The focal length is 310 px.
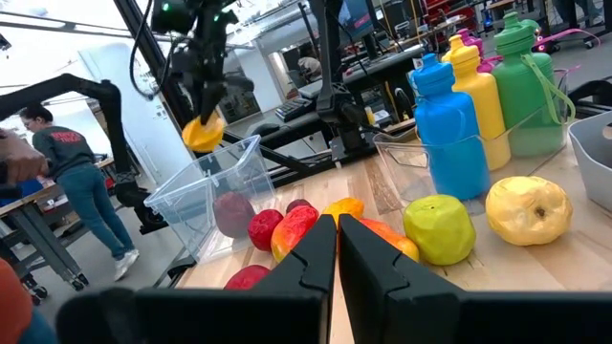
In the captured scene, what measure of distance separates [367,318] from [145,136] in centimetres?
454.8

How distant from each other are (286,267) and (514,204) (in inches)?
11.83

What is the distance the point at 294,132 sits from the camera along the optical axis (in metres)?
1.184

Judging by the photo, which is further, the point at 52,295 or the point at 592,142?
the point at 52,295

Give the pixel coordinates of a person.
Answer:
(73,182)

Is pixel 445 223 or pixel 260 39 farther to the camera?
pixel 260 39

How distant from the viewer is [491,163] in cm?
44.2

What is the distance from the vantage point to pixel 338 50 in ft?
2.342

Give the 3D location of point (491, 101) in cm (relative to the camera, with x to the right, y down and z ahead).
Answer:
(25.6, -9.9, 42.2)

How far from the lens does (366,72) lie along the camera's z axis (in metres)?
1.182

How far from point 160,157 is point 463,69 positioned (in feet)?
14.315

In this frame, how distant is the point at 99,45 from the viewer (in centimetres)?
361.3

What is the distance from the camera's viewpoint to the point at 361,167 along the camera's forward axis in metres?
0.692

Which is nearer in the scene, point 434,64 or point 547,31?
point 434,64

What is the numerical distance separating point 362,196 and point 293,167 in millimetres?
273

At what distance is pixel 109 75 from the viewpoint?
12.014 feet

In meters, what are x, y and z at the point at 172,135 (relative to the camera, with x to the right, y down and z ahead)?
(-1.902, -0.550, 4.379)

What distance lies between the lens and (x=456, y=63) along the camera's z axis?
41.2 centimetres
